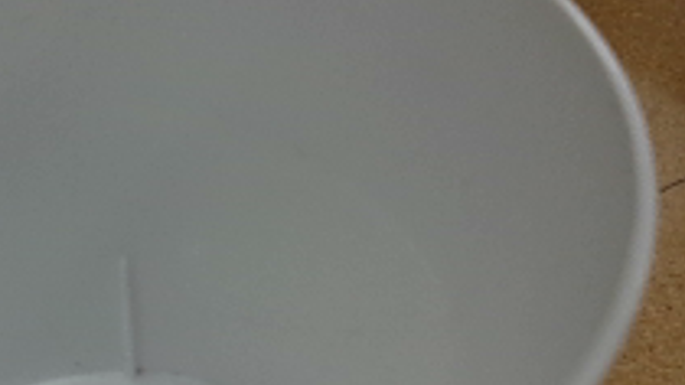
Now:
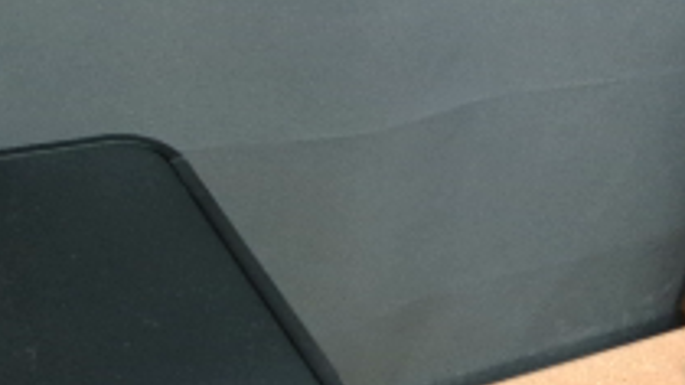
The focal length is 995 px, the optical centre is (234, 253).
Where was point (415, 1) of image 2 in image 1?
out of view
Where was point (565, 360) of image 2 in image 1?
out of view
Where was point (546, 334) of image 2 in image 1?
out of view
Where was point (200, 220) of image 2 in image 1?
out of view
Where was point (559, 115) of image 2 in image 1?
out of view
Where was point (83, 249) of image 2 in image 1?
out of view
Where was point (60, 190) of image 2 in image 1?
out of view
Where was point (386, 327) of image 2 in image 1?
out of view
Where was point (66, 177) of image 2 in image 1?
out of view
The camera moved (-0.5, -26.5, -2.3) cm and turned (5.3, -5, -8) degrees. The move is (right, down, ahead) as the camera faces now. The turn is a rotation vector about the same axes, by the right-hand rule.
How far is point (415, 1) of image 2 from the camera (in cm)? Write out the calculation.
Match in image 1: out of view, so can't triangulate
Depth by eye: about 52.4 cm
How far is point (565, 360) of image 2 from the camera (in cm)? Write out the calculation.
Match in image 1: out of view, so can't triangulate
Depth by eye: about 71.7 cm
